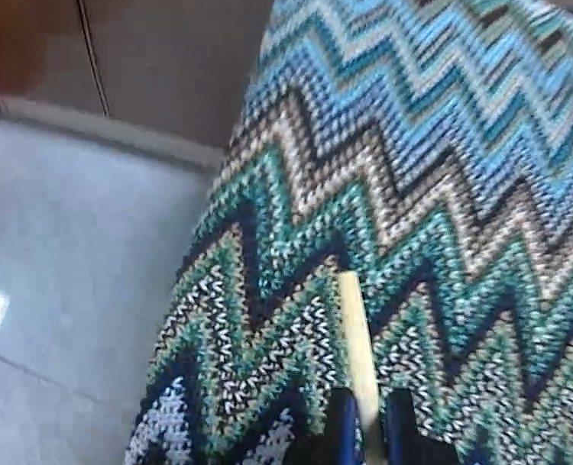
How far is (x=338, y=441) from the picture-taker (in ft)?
0.306

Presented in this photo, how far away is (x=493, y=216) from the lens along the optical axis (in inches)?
8.14

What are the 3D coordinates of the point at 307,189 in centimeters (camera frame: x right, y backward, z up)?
(0.8, -19.3, 1.8)

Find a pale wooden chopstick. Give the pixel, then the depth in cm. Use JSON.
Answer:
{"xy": [358, 344], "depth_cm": 11.6}

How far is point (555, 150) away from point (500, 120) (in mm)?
38

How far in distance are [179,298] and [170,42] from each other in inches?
16.30

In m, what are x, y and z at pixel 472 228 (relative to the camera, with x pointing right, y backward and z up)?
(0.085, -0.203, 0.003)

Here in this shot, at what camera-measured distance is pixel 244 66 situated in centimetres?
49.8

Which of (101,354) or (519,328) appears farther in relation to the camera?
(101,354)

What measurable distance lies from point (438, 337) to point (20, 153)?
79.1cm

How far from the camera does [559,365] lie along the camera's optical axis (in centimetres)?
17.9

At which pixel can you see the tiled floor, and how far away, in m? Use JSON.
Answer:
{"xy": [18, 375], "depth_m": 0.586}

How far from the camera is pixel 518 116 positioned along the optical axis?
0.237m

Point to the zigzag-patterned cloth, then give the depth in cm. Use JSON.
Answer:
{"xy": [454, 191], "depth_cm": 21.0}

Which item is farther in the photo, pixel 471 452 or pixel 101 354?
pixel 101 354

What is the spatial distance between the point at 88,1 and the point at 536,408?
0.566 metres

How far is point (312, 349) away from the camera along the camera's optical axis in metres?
0.173

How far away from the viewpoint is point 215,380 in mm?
162

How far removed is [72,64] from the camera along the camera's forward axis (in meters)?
0.573
